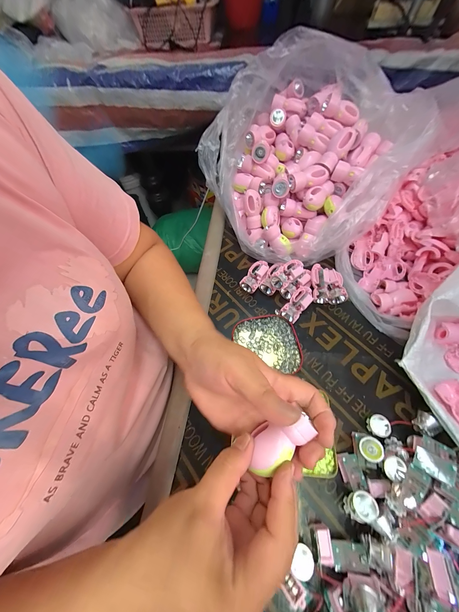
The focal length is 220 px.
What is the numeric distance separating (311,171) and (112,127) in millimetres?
817

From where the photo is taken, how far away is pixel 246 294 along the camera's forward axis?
0.389 meters

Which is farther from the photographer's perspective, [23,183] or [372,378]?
[372,378]

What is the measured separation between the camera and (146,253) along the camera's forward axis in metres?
0.320

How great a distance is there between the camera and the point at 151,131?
0.780m

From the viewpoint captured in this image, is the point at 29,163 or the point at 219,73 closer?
the point at 29,163

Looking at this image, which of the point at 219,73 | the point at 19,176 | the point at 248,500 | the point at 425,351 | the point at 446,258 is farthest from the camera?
the point at 219,73

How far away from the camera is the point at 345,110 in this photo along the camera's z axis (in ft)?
1.219

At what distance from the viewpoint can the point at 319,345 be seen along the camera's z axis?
0.341 meters

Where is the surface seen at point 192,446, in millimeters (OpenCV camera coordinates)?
(-48, 185, 283)

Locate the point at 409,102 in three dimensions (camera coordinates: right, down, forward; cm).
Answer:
(30.3, -34.3, 36.3)

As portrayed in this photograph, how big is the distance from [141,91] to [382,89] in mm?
698

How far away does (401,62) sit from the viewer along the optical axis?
24.64 inches

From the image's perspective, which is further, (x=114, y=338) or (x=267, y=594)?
(x=114, y=338)

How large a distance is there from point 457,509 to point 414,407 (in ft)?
0.335

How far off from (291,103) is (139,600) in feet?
2.202

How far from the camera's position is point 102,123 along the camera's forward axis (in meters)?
0.773

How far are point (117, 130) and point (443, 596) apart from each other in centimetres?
122.7

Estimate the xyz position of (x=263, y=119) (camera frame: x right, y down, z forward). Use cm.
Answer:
(7.1, -39.4, 45.6)

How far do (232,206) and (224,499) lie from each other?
1.368 ft

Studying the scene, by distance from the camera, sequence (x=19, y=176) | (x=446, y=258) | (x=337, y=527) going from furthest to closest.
(x=446, y=258), (x=337, y=527), (x=19, y=176)

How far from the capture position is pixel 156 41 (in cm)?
86.3

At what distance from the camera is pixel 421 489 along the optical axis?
0.227 meters
